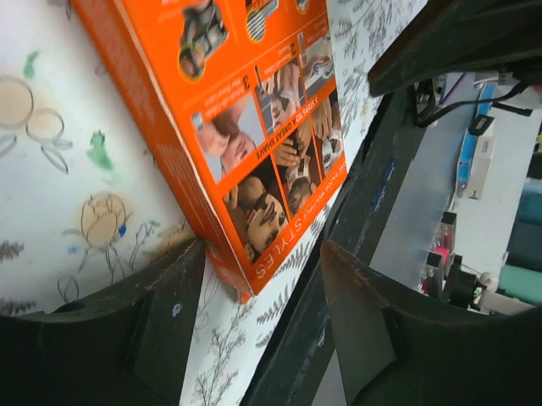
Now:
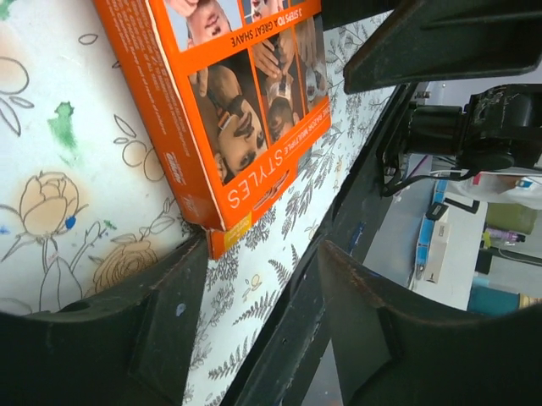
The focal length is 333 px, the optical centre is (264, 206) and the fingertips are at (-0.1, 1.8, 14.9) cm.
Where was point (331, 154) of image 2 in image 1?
[355, 99]
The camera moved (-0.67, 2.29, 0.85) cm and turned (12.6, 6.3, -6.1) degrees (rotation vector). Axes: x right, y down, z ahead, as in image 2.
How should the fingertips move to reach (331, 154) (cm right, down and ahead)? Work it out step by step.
In image 1: (355, 99)
Lens distortion: small
With the camera's turn undone = (355, 99) rotated by (-12.6, -6.3, 6.1) degrees = (320, 185)
Parallax in y = 185 − 154 = 31 px
Pixels from centre = 185 − 206 = -21 px
Depth = (focal length × move down − pixels from centre × move ahead) ÷ parallax = (333 × 2.29 − (-21) × 0.85) ÷ 31 = (762.57 − (-17.85)) ÷ 31 = 780.42 ÷ 31 = 25.2 cm
Right of the camera = (x − centre x) × depth ÷ focal length = (331 − 264) × 25.2 ÷ 333 = 5.1 cm
Down from the camera = (y − centre y) × depth ÷ focal length = (154 − 206) × 25.2 ÷ 333 = -3.9 cm
Offset = (right, down, depth) − fingertips = (5.1, -3.9, 25.2) − (-0.1, 1.8, 14.9) = (5.2, -5.7, 10.3) cm
Between the fingers? no
